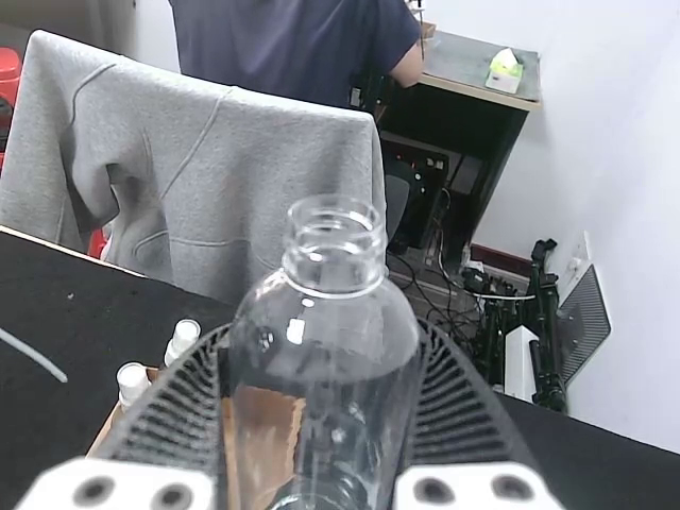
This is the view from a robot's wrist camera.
> Of pixel column 572, row 164 and pixel column 630, row 407, which has the smaller depth? Answer in a sentence.
Between pixel column 572, row 164 and pixel column 630, row 407, the one that comes first in depth is pixel column 630, row 407.
> Of pixel column 211, row 22 and pixel column 85, row 200, which has the smaller depth? Answer in a sentence.
Between pixel column 211, row 22 and pixel column 85, row 200, the one that comes first in depth is pixel column 85, row 200.
> Of pixel column 296, row 187 and pixel column 471, row 122, which has the smaller depth? Answer in a sentence.
Between pixel column 296, row 187 and pixel column 471, row 122, the one that comes first in depth is pixel column 296, row 187.
